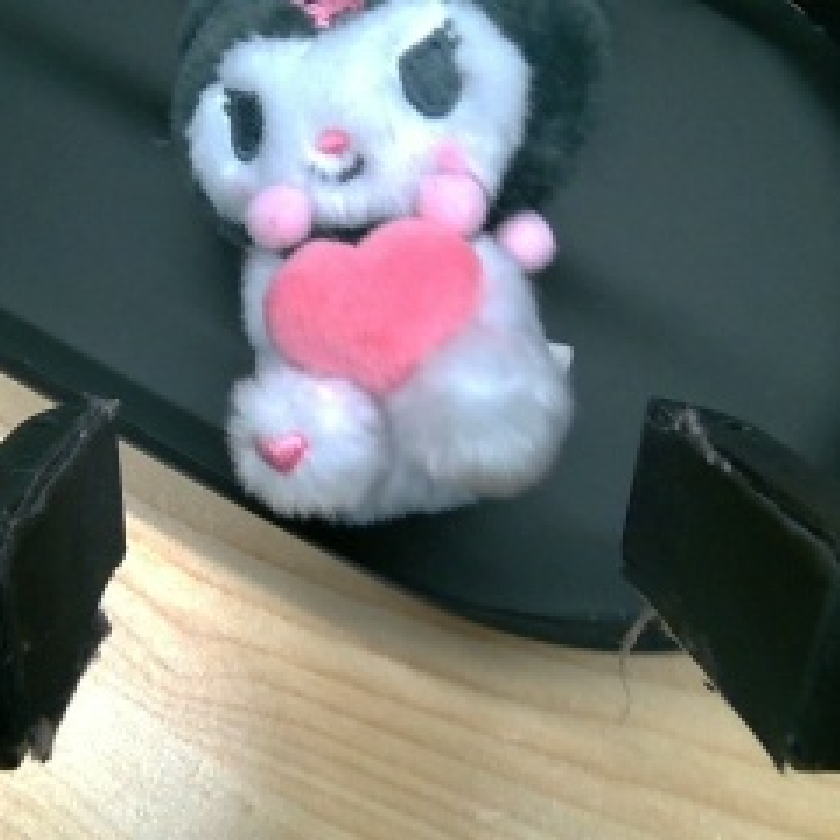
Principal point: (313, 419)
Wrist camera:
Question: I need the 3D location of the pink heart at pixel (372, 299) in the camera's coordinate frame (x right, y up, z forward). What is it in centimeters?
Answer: [0.9, 1.7, 11.0]

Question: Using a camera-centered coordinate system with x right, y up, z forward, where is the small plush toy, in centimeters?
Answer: [1.1, 4.7, 11.6]

